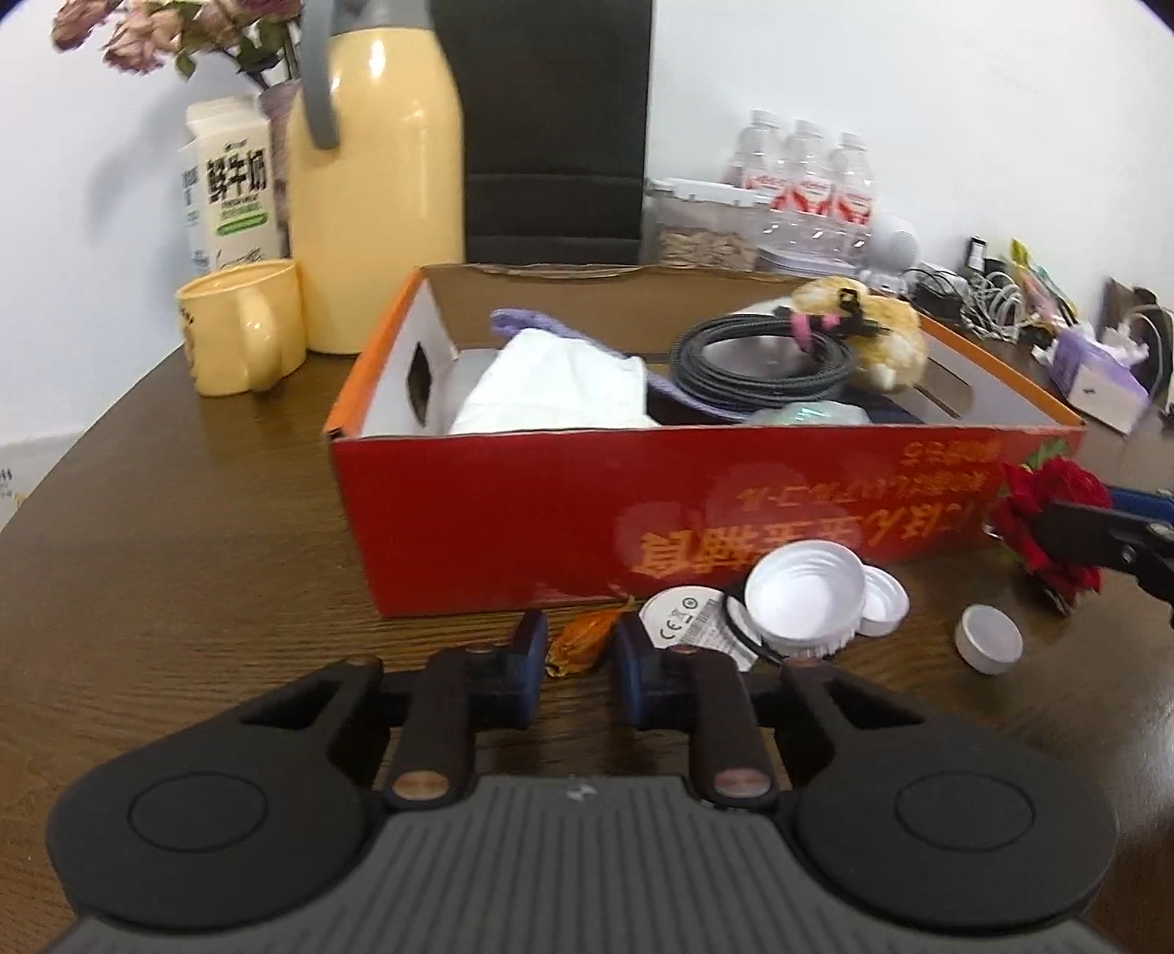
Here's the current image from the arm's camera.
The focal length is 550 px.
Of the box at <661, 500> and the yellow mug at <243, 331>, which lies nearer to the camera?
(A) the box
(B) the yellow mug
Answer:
A
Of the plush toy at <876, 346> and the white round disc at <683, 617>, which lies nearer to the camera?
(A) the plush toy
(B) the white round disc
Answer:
B
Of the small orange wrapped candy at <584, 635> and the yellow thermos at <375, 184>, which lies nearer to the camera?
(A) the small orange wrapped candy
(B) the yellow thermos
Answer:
A
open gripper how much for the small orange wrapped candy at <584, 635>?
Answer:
1.4 centimetres
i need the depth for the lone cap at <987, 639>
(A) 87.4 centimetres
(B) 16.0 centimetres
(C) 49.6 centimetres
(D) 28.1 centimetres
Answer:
B
